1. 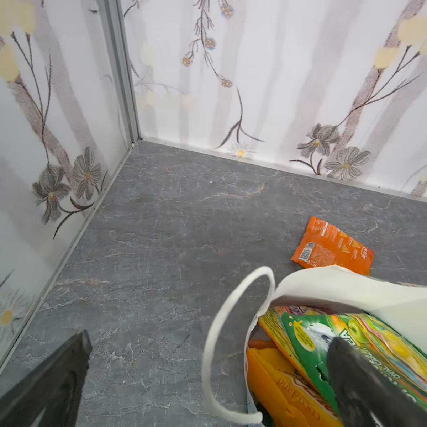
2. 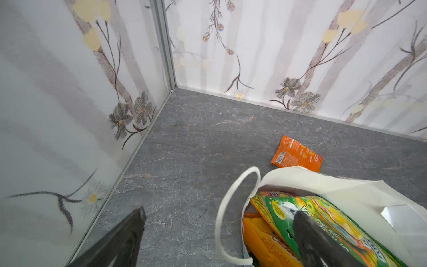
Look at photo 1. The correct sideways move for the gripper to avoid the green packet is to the left.
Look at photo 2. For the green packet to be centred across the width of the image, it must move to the left.
